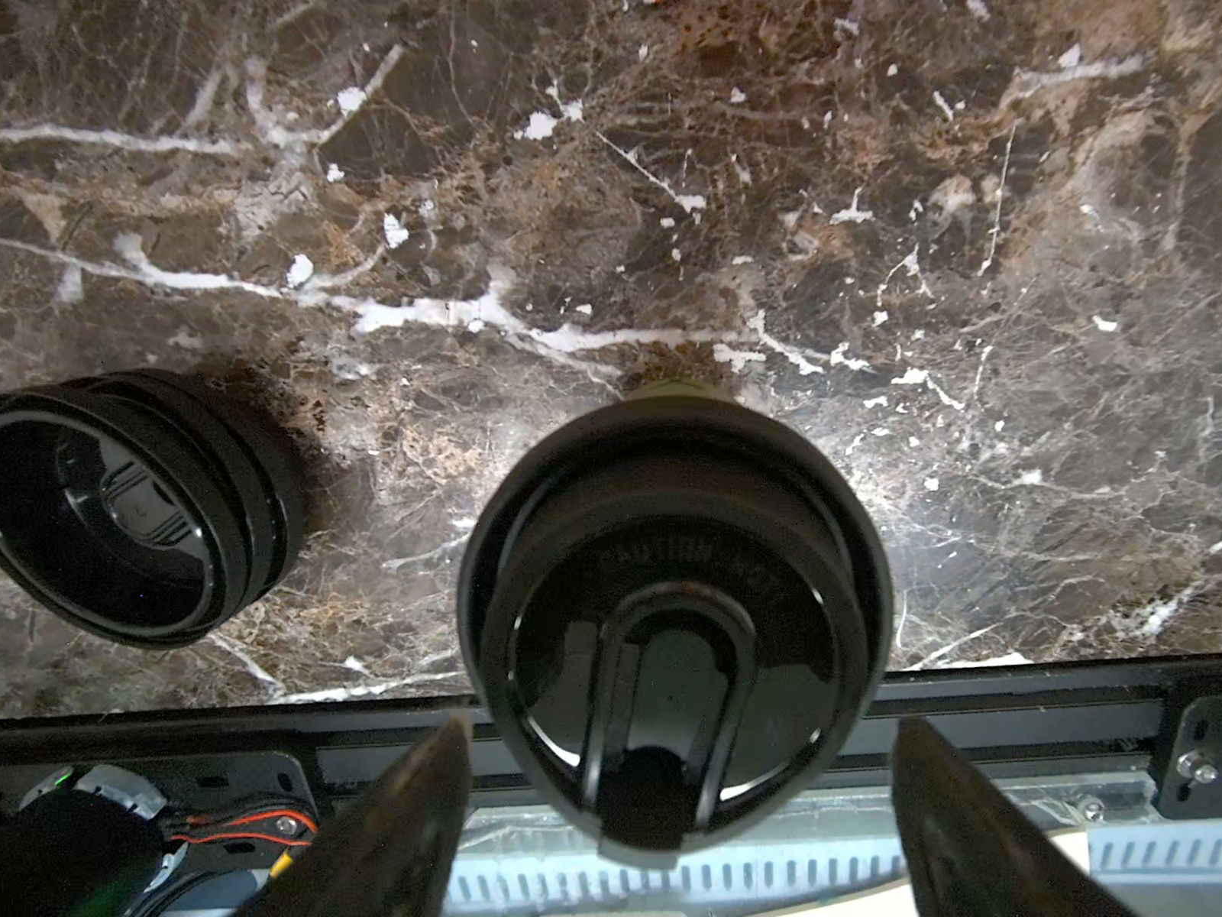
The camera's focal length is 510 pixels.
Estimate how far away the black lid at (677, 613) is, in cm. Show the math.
True span ≈ 8.0 cm
Edges: (556, 432), (795, 791)
Apparent span = √((795 − 556)² + (791 − 432)²) = 431 px
Distance = focal length × true span / apparent span = 510 × 8.0 / 431 = 9.5 cm
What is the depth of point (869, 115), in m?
0.17
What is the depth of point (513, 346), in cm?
19.6
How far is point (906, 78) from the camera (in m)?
0.17
